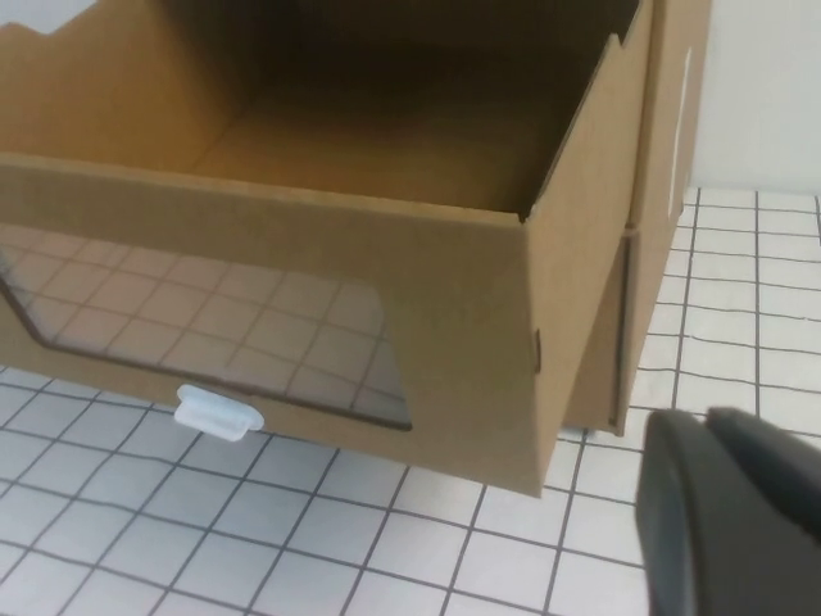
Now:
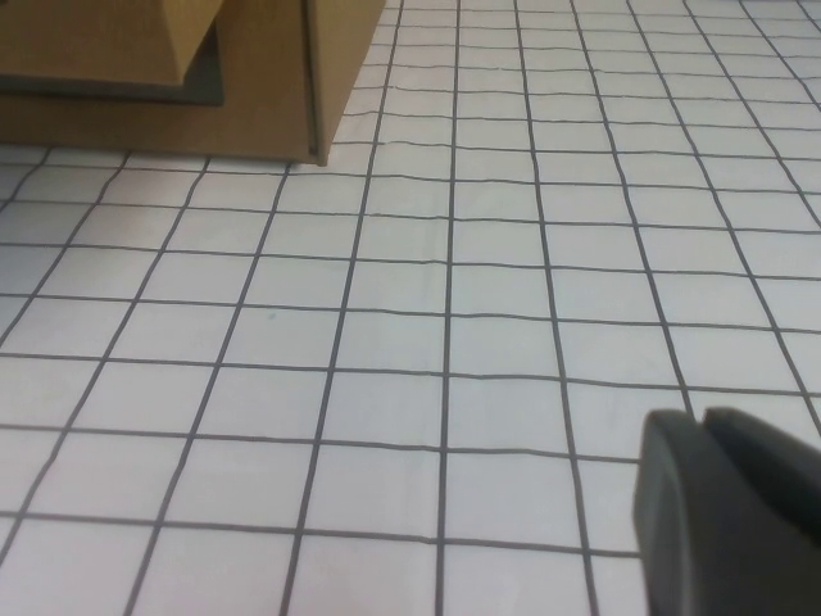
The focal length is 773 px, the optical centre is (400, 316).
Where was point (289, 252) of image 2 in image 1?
[589, 549]
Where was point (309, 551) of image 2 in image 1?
out of view
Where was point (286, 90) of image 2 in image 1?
[595, 378]
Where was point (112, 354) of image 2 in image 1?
out of view
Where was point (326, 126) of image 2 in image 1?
[627, 403]
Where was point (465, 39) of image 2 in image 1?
[765, 274]
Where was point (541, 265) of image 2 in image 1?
out of view
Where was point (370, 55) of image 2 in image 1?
[663, 289]
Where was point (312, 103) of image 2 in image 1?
[618, 390]
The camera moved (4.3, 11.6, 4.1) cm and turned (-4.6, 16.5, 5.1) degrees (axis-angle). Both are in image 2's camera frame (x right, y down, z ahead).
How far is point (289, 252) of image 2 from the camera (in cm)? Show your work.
Same point in image 1: (589, 549)
Lens distortion: small
With the camera's turn undone = (589, 549) rotated by (4.6, -16.5, -5.1) degrees = (378, 469)
Disparity in y = 469 - 252 = 217 px
Pixels from centre = 469 - 316 = 153 px
Depth = (focal length * move down - pixels from centre * move ahead) / disparity = (773 * 11.6 - 153 * 4.1) / 217 = (8966.8 - 627.3) / 217 = 8339.5 / 217 = 38.4 cm
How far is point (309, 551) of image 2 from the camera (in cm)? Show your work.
Same point in image 1: out of view, so can't triangulate
Depth ~ 25.7 cm
